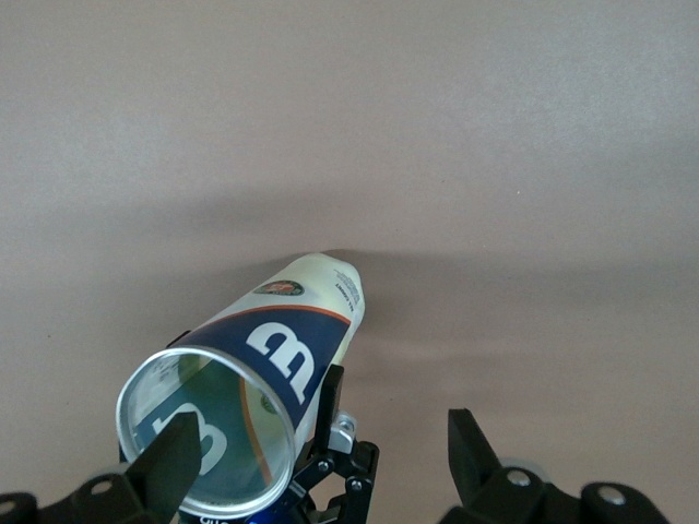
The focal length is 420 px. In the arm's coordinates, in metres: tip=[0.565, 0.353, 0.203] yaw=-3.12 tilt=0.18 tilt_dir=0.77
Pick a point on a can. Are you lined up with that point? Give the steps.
Can: pixel (248, 370)
Where the gripper would land: (368, 277)
Error right in the image ≈ -0.032 m
Error up in the image ≈ 0.017 m, ignoring height (the point only appears below the landing spot because of the viewpoint)
Image right, in the arm's axes = (cos(yaw), sin(yaw)) = (cos(-3.12), sin(-3.12)) = (-1.000, -0.022)
Image up, in the arm's axes = (-sin(yaw), cos(yaw)) = (0.022, -1.000)
Move = error right × image right + error up × image up = -0.032 × (-1.000, -0.022) + 0.017 × (0.022, -1.000) = (0.032, -0.016) m
Goal = tip + move = (0.565, 0.353) + (0.032, -0.016) = (0.597, 0.337) m
Length of the move = √(0.032² + (-0.016)²) = 0.036 m
Lined up (within 0.02 m)? 0.036 ≥ 0.02, so no
